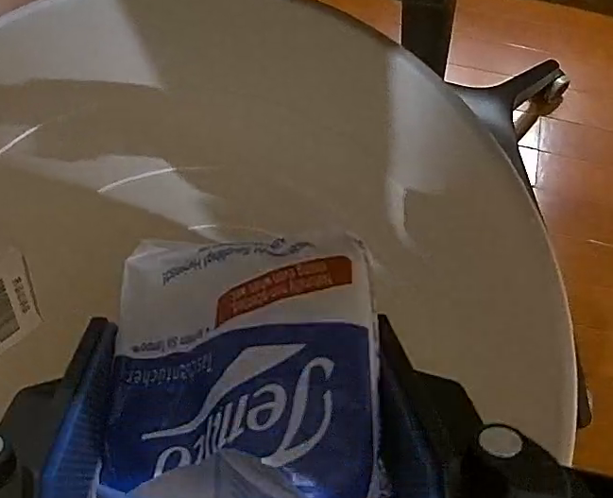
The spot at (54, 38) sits 173 millimetres from the camera.
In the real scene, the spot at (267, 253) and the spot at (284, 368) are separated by 23 millimetres, point to point.
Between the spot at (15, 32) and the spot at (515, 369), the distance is 186 millimetres.
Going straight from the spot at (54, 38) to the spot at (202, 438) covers 148 millimetres.
